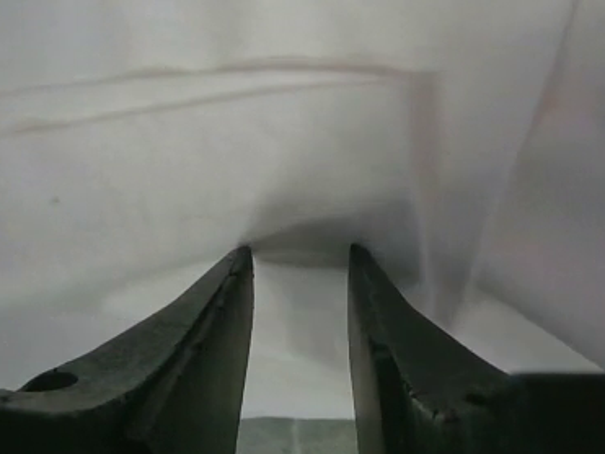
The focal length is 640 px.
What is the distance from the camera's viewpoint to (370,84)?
0.425 ft

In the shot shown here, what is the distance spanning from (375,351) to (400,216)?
0.06 m

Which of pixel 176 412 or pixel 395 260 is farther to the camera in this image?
pixel 395 260

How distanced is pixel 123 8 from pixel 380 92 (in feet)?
0.20

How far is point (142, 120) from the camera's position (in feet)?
0.50

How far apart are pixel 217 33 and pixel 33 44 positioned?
0.05 meters

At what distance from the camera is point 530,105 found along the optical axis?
0.397 ft

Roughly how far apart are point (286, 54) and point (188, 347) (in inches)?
2.69

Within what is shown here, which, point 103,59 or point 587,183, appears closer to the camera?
point 587,183

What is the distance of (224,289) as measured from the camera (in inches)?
4.57

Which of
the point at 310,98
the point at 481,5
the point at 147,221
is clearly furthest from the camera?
the point at 147,221

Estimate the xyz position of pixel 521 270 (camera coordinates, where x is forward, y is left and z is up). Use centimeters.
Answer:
(14.1, -4.8, -0.9)

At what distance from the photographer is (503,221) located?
13.6cm

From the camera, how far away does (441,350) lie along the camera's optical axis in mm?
89

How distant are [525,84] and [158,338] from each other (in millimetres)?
80

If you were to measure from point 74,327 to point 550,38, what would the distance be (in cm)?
16.0

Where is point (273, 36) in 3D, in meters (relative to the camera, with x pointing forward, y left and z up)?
(0.131, 0.006, 0.040)

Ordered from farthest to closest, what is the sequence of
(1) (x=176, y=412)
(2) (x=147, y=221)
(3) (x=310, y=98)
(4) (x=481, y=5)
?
(2) (x=147, y=221), (3) (x=310, y=98), (4) (x=481, y=5), (1) (x=176, y=412)

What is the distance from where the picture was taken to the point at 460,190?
135 mm

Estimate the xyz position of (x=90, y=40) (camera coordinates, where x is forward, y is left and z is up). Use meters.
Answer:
(0.147, 0.049, 0.043)

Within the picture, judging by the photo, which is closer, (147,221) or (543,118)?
(543,118)

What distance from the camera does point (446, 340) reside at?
93mm

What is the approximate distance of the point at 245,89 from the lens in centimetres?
14.0
